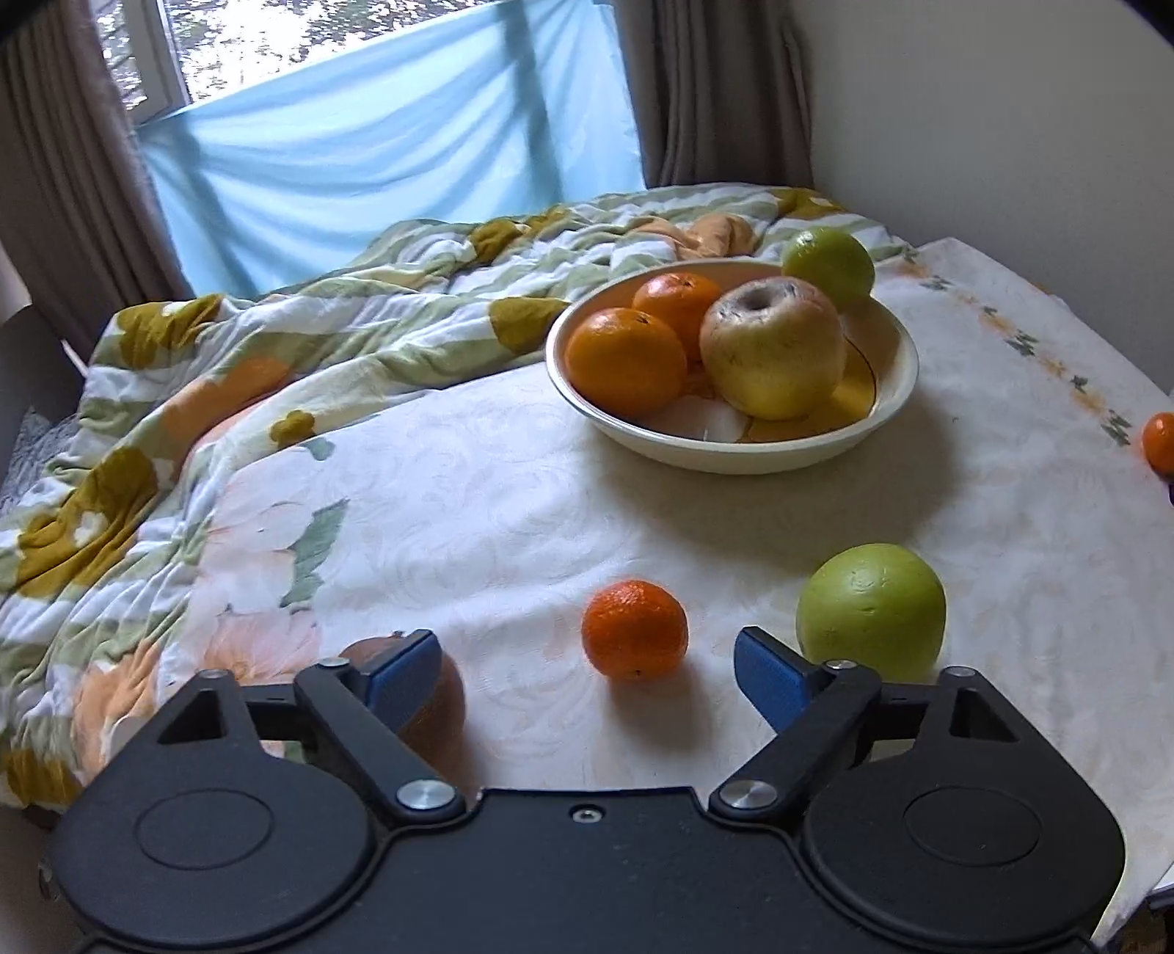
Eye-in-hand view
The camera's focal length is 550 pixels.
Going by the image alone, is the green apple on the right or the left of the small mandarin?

right

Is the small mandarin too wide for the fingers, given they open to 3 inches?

No.

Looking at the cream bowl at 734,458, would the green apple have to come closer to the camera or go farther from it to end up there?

farther

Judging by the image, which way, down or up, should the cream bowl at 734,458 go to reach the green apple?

down

